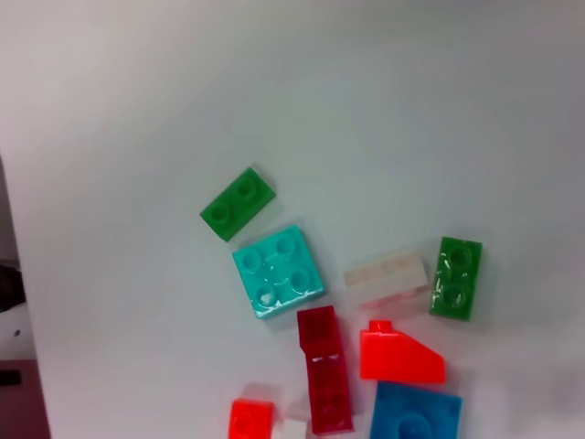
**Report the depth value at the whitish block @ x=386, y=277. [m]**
approx. 0.22 metres

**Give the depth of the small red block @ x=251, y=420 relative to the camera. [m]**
approx. 0.22 metres

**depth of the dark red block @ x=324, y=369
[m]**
approx. 0.22 metres

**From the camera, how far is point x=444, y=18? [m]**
approx. 0.25 metres

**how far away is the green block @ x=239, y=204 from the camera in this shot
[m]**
approx. 0.24 metres

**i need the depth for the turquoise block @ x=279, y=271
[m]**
approx. 0.23 metres

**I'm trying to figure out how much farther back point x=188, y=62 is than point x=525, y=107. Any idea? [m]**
approx. 0.04 metres

